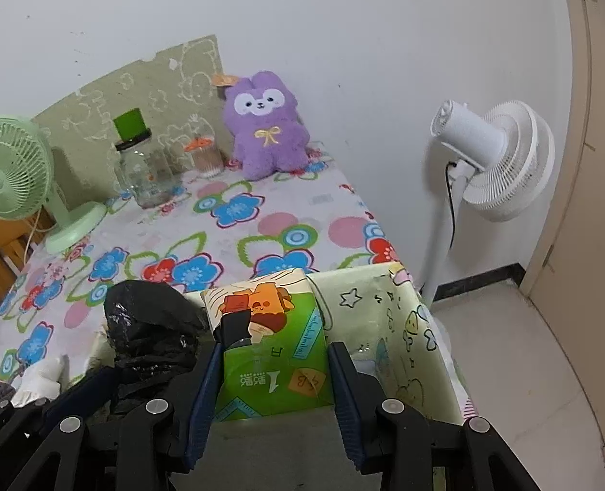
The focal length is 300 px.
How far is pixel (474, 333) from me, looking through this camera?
~981 mm
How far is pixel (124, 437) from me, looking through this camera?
~52 mm
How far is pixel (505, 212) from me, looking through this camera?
~501 mm
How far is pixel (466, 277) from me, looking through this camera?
~1079 mm
